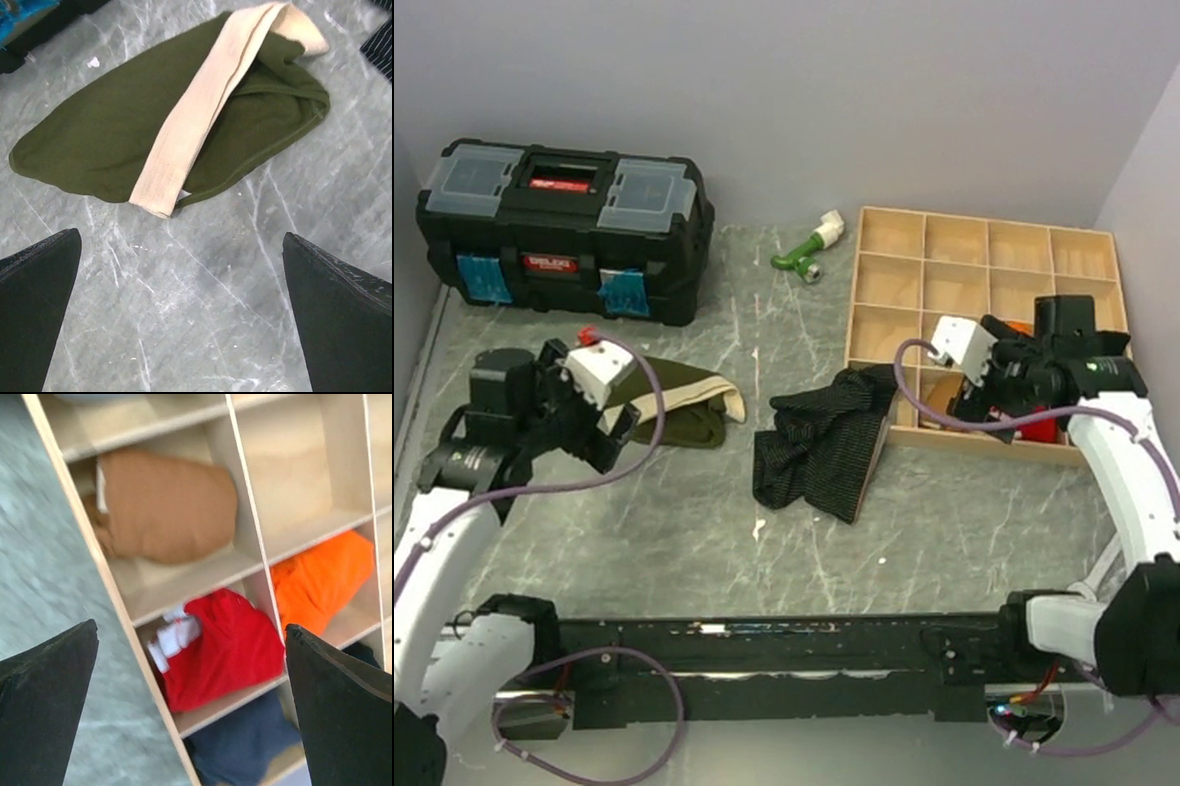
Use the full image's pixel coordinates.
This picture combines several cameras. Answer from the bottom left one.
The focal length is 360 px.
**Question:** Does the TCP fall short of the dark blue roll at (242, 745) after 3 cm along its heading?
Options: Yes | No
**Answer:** No

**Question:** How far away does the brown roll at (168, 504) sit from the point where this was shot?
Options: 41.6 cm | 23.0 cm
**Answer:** 23.0 cm

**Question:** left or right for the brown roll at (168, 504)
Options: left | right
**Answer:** left

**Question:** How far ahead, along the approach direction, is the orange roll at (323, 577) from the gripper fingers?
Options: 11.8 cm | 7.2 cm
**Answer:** 11.8 cm

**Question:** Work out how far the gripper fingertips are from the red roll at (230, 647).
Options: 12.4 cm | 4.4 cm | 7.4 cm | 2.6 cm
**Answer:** 12.4 cm

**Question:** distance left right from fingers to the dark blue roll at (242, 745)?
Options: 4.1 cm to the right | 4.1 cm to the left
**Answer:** 4.1 cm to the right

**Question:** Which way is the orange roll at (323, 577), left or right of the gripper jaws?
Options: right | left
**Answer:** right

